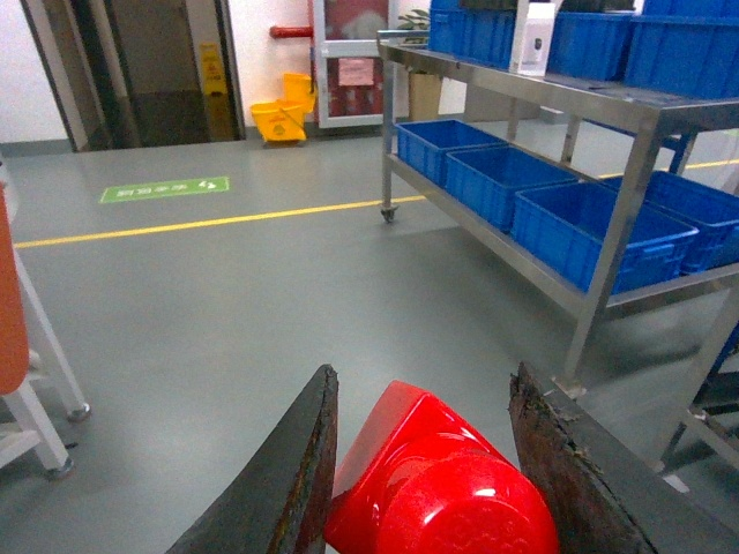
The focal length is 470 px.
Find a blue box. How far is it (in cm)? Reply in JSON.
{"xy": [589, 40], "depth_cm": 136.4}
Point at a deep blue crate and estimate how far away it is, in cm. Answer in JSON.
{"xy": [486, 178], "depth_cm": 161.5}
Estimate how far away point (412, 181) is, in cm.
211.5
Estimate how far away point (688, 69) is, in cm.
115.0
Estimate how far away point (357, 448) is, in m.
0.108
